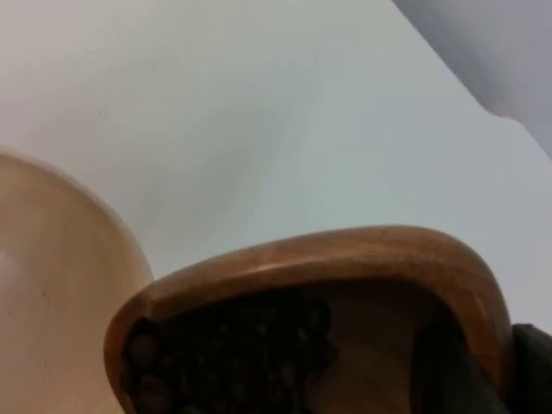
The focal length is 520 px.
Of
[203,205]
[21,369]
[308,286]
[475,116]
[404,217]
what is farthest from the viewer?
[475,116]

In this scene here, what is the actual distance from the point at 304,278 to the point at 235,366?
0.031m

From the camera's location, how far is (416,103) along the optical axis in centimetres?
51.7

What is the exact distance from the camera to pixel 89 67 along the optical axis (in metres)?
0.378

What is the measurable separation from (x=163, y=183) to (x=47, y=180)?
0.256 ft

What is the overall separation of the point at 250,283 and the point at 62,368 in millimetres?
281

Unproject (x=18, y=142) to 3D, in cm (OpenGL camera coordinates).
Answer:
(-16.9, 5.2, -34.9)

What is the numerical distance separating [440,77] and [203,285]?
0.491 metres

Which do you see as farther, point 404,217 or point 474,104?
point 474,104

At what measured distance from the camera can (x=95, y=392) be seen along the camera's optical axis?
1.143 feet

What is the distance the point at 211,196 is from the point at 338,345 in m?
0.298

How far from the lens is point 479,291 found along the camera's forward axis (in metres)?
0.100

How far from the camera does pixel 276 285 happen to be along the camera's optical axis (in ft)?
0.348

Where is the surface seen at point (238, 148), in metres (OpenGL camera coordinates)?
(-0.029, 0.059, -0.422)

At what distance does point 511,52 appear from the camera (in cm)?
51.9

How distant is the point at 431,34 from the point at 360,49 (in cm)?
11.2

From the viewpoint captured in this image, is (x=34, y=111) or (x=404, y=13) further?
(x=404, y=13)

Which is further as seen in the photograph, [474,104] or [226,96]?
[474,104]

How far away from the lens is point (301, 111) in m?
0.454

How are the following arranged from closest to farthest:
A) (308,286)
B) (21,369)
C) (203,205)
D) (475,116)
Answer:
(308,286) → (21,369) → (203,205) → (475,116)

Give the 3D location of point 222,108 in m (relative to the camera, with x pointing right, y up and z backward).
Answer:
(-0.042, 0.091, -0.421)

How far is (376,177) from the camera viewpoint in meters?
0.482

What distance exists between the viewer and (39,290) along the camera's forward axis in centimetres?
34.2
